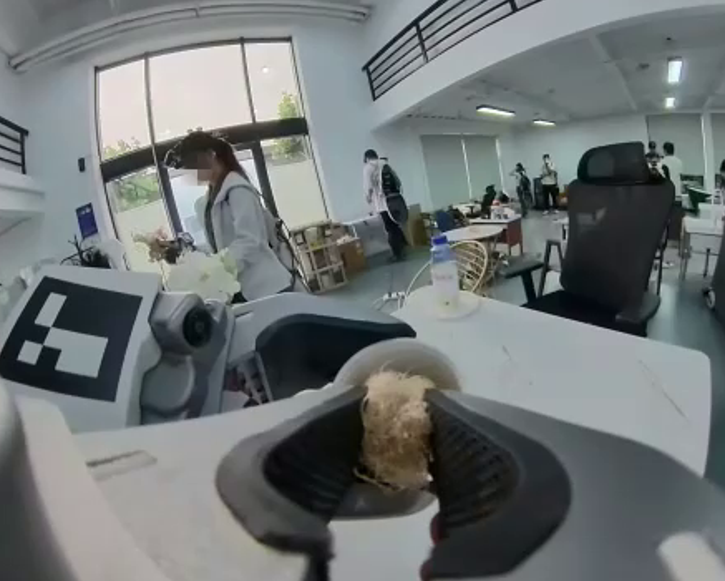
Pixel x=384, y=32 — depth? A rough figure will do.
3.09 meters
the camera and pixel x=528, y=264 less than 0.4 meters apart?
No
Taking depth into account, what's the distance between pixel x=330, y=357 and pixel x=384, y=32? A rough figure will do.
5.43 meters
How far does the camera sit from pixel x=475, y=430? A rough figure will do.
0.08 meters
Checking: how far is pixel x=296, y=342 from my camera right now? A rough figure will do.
0.16 meters
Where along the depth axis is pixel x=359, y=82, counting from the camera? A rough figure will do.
3.93 meters
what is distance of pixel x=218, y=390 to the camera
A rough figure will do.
0.12 meters
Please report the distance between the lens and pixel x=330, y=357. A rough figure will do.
0.17 meters
